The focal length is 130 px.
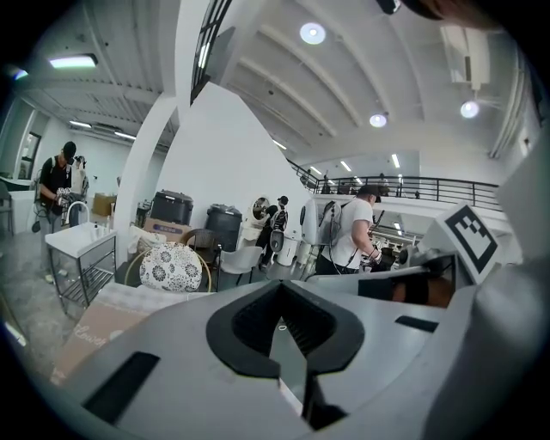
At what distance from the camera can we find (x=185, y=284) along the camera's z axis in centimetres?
67.6

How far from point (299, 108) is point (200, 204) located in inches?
226.45

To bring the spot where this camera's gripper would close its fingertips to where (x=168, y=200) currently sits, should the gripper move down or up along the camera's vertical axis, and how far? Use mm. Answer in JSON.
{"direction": "up", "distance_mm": 298}

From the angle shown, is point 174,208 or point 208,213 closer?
point 174,208

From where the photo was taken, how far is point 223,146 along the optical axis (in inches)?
92.17

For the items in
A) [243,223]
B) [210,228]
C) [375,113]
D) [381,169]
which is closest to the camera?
[210,228]

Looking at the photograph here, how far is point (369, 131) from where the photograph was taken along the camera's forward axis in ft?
14.38

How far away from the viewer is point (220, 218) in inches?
74.50

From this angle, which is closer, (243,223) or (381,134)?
(243,223)

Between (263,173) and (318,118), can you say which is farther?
(318,118)

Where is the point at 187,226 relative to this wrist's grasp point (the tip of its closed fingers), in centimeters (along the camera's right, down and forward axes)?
(-118.8, 4.7, 141.3)

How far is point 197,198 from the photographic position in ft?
7.20

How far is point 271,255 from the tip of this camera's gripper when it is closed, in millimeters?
2863

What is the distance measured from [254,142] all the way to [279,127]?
448.6 centimetres

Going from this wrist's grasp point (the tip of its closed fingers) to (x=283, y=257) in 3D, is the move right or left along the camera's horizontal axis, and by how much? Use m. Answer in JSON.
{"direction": "right", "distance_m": 0.143}

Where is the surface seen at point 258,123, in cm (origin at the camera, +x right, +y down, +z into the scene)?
(-45.2, -228.6, 268.5)

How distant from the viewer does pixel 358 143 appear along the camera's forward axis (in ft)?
16.05

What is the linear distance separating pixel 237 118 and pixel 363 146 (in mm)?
5409

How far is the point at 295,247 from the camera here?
10.774ft

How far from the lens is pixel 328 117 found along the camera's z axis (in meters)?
4.85

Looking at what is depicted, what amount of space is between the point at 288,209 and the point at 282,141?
5.33 metres

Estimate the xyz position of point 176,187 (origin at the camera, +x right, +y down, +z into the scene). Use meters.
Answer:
(-1.805, -0.560, 1.968)

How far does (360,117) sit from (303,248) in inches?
236.71

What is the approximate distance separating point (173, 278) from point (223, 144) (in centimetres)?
256.1

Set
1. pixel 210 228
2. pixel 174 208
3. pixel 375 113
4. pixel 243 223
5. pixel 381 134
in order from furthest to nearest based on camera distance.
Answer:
pixel 381 134 → pixel 375 113 → pixel 243 223 → pixel 210 228 → pixel 174 208

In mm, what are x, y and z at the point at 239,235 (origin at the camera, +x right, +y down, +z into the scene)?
(-735, 315, 2462)

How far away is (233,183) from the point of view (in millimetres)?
2582
